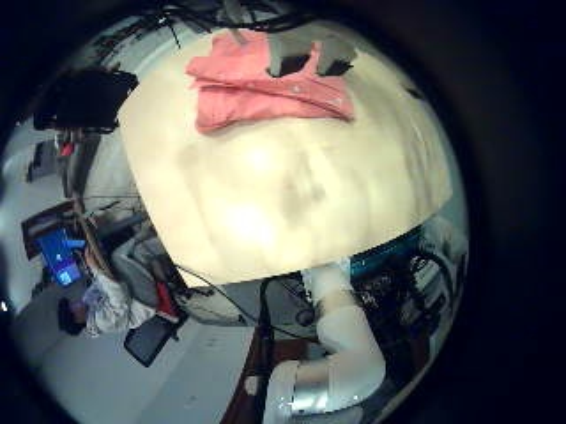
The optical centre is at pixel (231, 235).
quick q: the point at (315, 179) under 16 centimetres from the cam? no
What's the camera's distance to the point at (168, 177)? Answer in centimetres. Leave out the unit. 31.5
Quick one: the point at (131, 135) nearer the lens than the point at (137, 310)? yes
